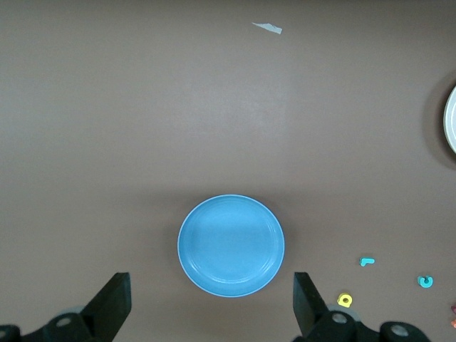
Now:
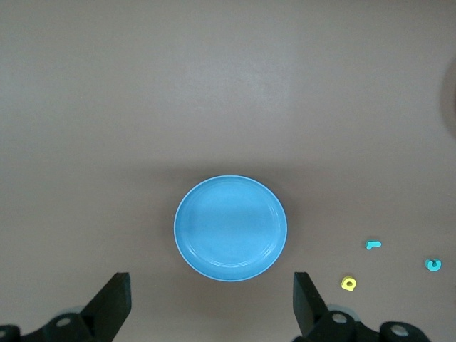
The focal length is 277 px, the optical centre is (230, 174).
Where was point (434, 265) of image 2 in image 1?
[426, 282]
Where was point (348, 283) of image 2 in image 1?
[344, 300]
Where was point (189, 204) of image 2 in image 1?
[192, 222]
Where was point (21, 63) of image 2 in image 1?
[41, 92]
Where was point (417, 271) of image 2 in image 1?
[410, 288]
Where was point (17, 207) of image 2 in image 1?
[28, 225]
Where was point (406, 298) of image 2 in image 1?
[401, 315]
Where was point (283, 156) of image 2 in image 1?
[280, 177]
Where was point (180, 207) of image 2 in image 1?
[184, 225]
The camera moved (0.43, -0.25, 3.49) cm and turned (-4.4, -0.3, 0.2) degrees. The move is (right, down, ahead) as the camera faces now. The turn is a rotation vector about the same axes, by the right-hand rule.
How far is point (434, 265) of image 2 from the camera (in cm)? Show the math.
Same point in image 1: (426, 282)
Lens distortion: small
Corrected for the turn = (426, 282) rotated by (4.4, 0.3, -0.2) degrees = (423, 258)
Disparity in x = 423 − 434 = -11 px
Pixels from centre = 423 − 230 = 193 px
Depth = (focal length × move right − pixels from centre × move ahead) / disparity = (277 × 0.43 − 193 × 3.49) / (-11) = (119.11 − 673.57) / (-11) = -554.46 / (-11) = 50.4 cm
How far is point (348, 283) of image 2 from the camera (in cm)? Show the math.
Same point in image 1: (344, 300)
Lens distortion: small
Corrected for the turn = (344, 300) rotated by (4.4, 0.3, -0.2) degrees = (343, 275)
Disparity in y = 275 − 283 = -8 px, too small to triangulate
Depth ≈ 52.7 cm
